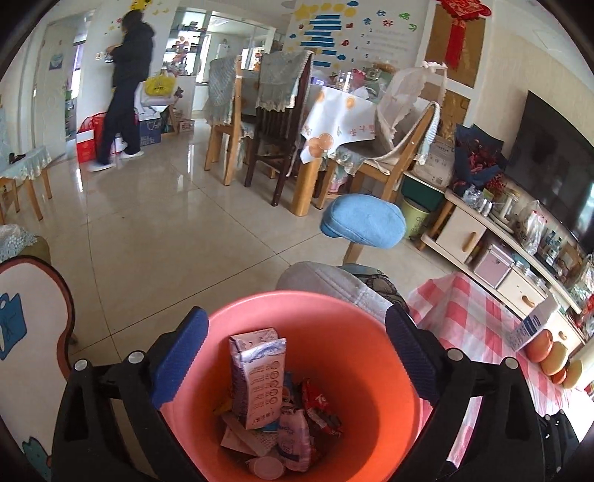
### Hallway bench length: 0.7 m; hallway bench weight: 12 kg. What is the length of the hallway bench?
0.7 m

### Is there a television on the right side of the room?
Yes, a flat black television is on the right side of the room.

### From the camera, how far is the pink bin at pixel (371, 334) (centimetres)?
20.8 cm

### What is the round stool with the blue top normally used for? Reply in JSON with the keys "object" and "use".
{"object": "stool", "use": "sitting on"}

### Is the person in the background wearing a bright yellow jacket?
No, it's dark.

